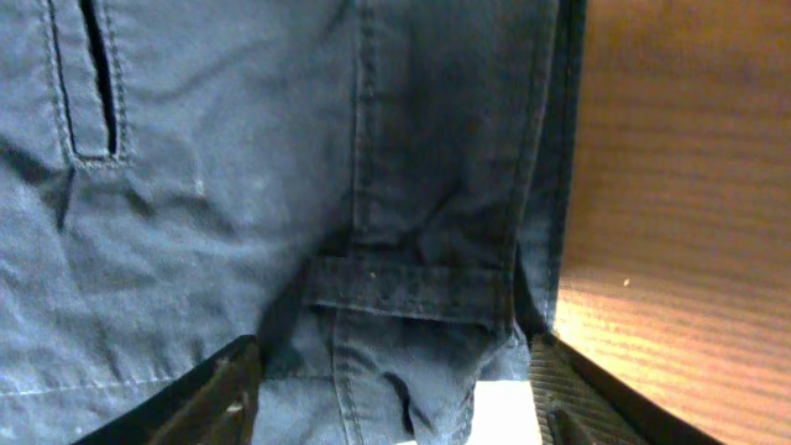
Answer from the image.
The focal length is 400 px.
For alignment with the navy fabric at (270, 155), would you move the gripper left or right? left
how far do I still have to push forward to be even with the navy fabric at (270, 155)
Use meters. Digits only. 0.023
up or down in the cam view to aim at the navy fabric at (270, 155) up
